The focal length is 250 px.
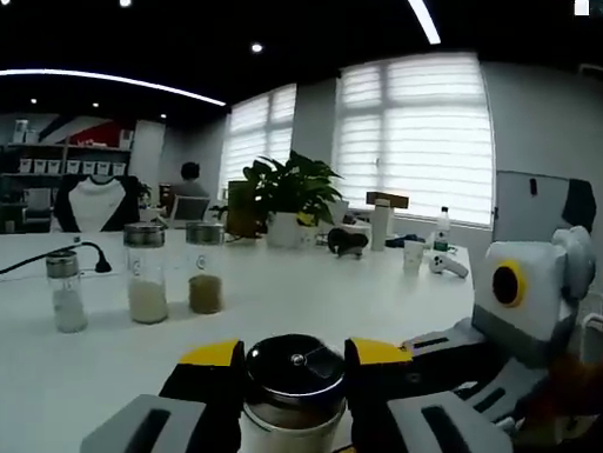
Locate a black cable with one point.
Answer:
(19,264)

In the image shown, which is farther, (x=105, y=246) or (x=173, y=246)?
(x=173, y=246)

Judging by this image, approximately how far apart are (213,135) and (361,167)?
3246 mm

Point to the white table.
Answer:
[19,375]

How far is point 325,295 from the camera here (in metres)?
0.443

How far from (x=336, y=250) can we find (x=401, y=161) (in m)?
1.725

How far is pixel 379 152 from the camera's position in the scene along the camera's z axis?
2.352m

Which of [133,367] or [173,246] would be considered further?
[173,246]

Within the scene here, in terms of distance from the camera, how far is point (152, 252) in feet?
0.822

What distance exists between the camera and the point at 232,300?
1.232ft

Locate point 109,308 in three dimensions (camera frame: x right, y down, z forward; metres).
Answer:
(-0.267, 0.114, 0.253)

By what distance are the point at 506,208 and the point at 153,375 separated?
2068 mm

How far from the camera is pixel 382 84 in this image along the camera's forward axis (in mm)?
2271

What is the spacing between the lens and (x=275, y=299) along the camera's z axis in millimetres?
402

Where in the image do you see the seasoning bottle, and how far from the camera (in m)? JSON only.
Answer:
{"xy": [290, 405], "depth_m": 0.078}

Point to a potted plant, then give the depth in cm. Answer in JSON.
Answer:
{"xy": [289, 187], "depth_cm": 88.9}

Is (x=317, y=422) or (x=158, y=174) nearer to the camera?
(x=317, y=422)

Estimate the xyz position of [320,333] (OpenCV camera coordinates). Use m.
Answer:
(0.025, 0.137, 0.296)

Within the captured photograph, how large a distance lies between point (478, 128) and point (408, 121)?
0.723 meters

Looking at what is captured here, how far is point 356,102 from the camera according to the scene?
2.493 m

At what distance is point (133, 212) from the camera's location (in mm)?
936
